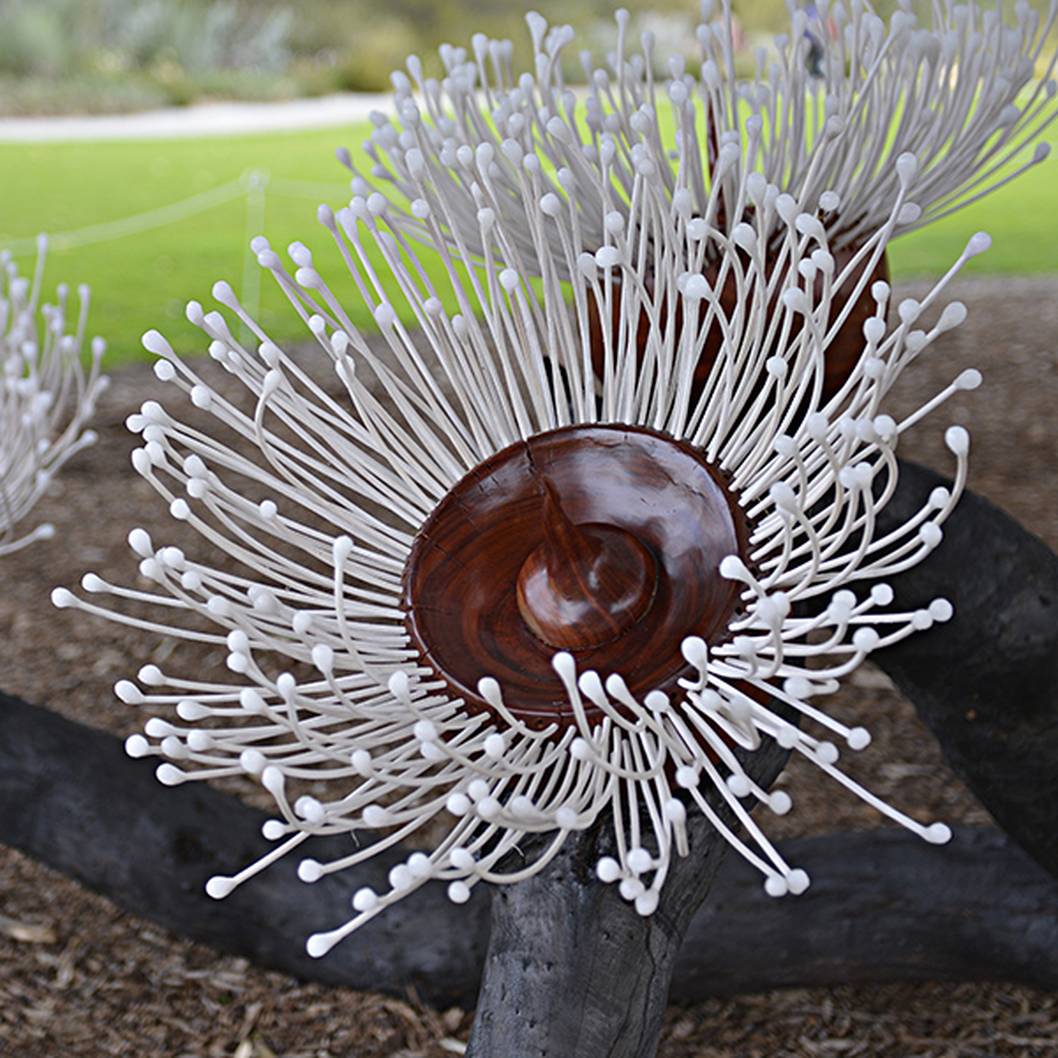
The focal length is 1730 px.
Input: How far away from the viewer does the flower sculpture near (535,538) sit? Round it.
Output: Roughly 1.4 m
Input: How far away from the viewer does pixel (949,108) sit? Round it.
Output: Roughly 1.7 m
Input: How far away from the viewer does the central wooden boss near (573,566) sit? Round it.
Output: Roughly 1.3 m
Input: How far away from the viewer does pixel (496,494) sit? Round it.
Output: Roughly 1.4 m
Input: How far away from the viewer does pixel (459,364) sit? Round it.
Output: Roughly 1.5 m
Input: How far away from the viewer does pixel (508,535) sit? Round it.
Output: Roughly 1.4 m
